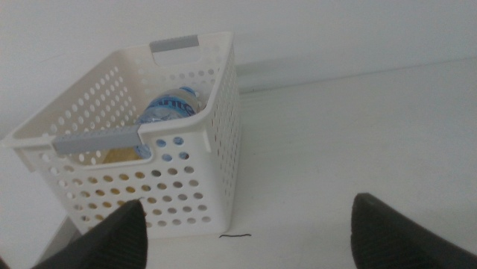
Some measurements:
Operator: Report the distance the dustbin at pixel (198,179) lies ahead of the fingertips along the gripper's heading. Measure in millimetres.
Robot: 147
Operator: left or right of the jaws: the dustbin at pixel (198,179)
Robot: left
